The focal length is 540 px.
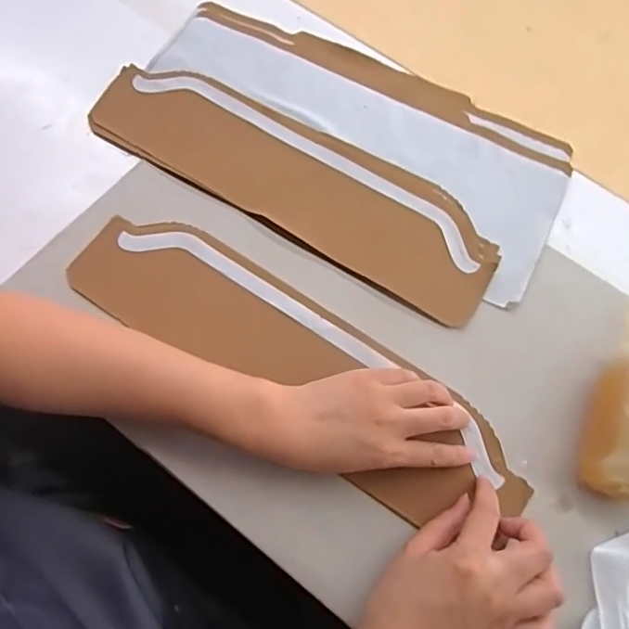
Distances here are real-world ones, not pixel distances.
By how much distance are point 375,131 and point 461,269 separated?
168 mm

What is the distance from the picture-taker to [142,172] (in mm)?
513

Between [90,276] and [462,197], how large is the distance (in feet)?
1.15

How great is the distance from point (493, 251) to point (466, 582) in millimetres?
281

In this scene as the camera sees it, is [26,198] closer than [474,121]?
Yes

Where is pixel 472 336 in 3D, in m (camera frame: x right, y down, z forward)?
(0.138, 0.019, 0.469)

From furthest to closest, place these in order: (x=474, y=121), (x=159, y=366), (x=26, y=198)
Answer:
(x=474, y=121) → (x=26, y=198) → (x=159, y=366)

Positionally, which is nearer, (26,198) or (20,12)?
(26,198)

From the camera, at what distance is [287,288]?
48.2cm

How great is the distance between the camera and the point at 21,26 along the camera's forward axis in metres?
0.57

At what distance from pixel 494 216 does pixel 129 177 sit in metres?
0.35

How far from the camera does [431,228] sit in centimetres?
50.1

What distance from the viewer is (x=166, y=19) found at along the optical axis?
1.914ft

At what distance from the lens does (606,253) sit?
507 mm

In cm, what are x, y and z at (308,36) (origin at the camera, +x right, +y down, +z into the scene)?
(-0.7, -30.4, 59.0)

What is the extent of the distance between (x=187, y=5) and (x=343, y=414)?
0.48 metres

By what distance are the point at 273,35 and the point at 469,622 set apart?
0.57 m

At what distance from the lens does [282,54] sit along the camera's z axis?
22.65 inches

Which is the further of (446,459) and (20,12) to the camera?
(20,12)

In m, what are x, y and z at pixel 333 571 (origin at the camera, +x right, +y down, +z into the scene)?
(0.014, 0.189, 0.396)

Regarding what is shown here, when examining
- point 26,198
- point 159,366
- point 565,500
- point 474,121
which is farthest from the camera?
point 474,121

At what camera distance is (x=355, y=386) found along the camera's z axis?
0.40 meters

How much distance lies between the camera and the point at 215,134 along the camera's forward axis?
0.53 metres
